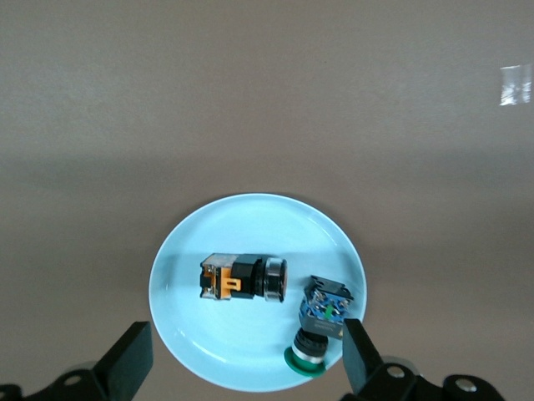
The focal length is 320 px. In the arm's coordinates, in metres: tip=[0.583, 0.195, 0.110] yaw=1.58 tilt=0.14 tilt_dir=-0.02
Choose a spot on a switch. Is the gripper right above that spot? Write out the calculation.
Switch: at (242, 277)
Where the gripper would land: (258, 245)
Gap right in the picture: about -0.011 m
Gap up in the picture: about -0.012 m
Picture right, in the arm's axes = (cos(yaw), sin(yaw)) = (cos(1.58), sin(1.58)) = (-0.009, 1.000)
Picture up, in the arm's axes = (-sin(yaw), cos(yaw)) = (-1.000, -0.009)
Move = gap right * picture right + gap up * picture up = -0.011 * (-0.009, 1.000) + (-0.012) * (-1.000, -0.009) = (0.012, -0.011) m
Goal = tip + move = (0.583, 0.195) + (0.012, -0.011) = (0.595, 0.184) m
Distance to move = sqrt(0.012^2 + (-0.011)^2) = 0.016 m
Lined up (within 0.02 m)? 0.016 < 0.02, so yes
